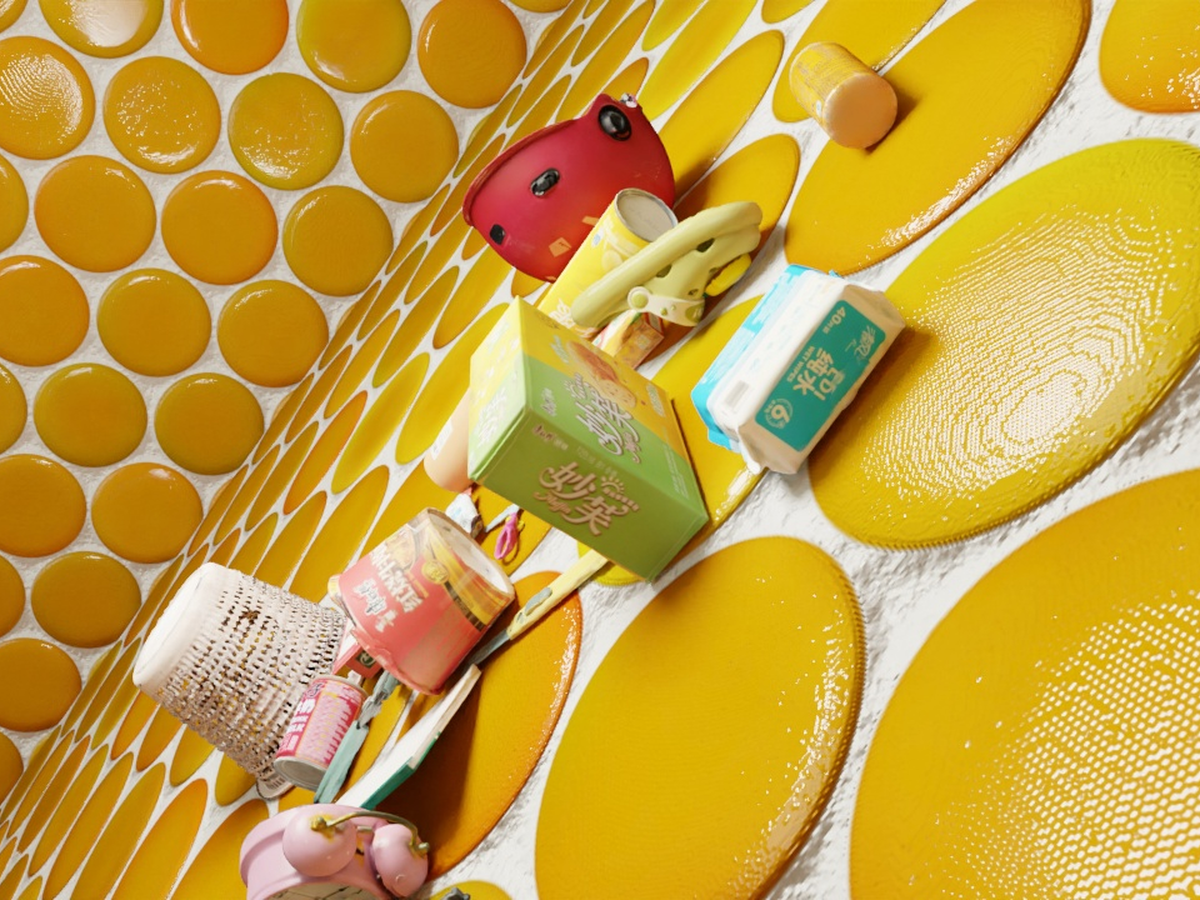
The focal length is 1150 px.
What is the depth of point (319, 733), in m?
1.059
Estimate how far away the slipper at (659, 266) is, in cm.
99.4
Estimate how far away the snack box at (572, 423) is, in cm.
85.3
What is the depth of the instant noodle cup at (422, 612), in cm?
98.4
